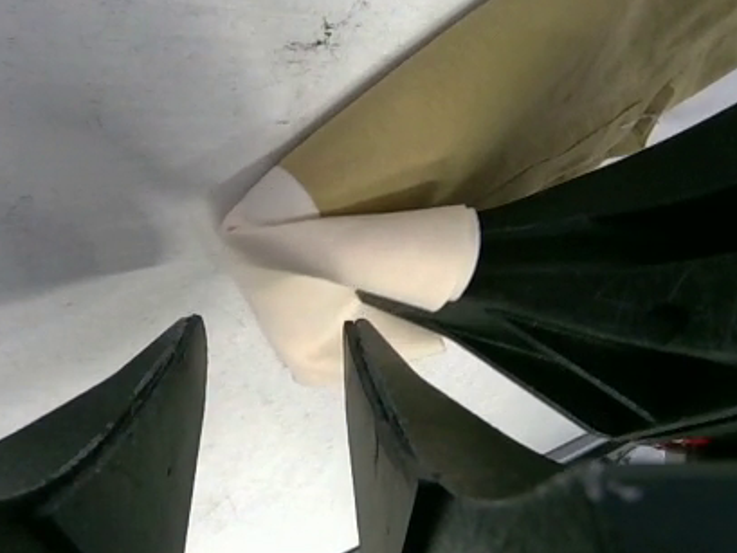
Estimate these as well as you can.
[INFO] sensor-to-point [24, 63] distance: 4.3 inches.
[INFO] point [620, 56] depth: 7.8 inches.
[INFO] point [265, 238] depth estimate: 6.3 inches.
[INFO] camera range to point [682, 426]: 6.7 inches.
[INFO] line length point [24, 63] to point [152, 362]: 2.1 inches.
[INFO] point [620, 56] / point [682, 426] distance: 3.9 inches.
[INFO] point [125, 137] observed depth: 5.2 inches.
[INFO] closer: point [152, 362] or point [521, 332]: Point [152, 362].
